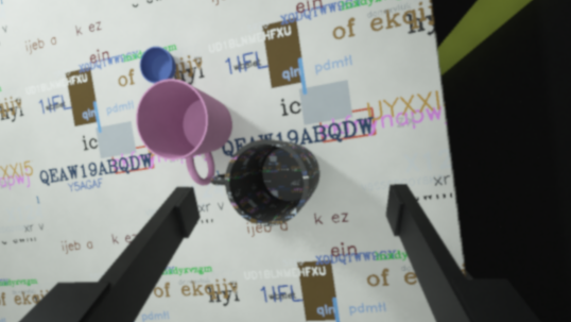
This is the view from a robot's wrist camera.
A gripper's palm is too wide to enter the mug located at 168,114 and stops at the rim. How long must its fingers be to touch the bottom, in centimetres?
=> 8.2
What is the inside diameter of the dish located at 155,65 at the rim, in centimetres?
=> 5.0
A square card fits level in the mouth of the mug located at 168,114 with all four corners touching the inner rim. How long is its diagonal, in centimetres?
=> 9.4
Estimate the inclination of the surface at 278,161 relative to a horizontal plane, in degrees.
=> 0
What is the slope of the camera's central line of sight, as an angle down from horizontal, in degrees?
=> 75
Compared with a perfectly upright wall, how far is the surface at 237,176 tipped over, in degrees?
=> 0
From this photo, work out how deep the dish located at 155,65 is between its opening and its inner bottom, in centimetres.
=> 1.6
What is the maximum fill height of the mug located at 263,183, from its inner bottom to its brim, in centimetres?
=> 10.4
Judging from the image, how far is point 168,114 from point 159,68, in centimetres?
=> 8.7
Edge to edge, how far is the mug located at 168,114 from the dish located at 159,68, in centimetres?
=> 4.1
